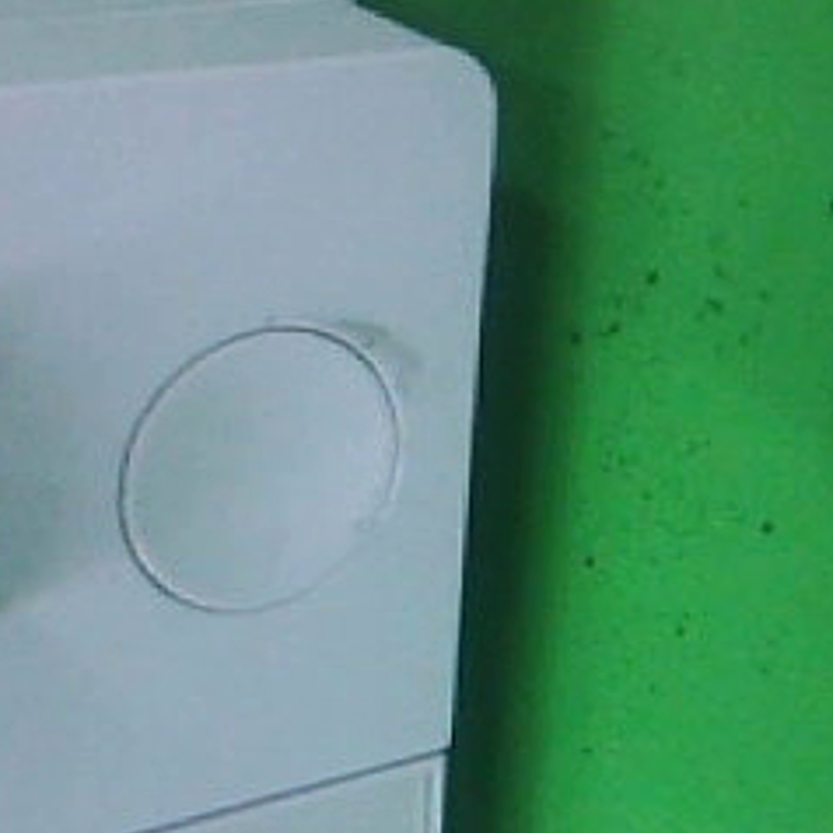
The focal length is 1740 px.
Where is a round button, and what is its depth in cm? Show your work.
Location: (260, 467)
Endpoints: (161, 585), (355, 346)
Size in pixels = √((355 - 161)² + (585 - 346)²) = 308 px
True size ≈ 3.5 cm
Distance = focal length · true size / size in pixels = 1740 · 3.5 / 308 = 19.8 cm
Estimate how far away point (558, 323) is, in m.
0.22
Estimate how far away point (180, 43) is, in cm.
19.1
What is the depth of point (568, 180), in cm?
21.0
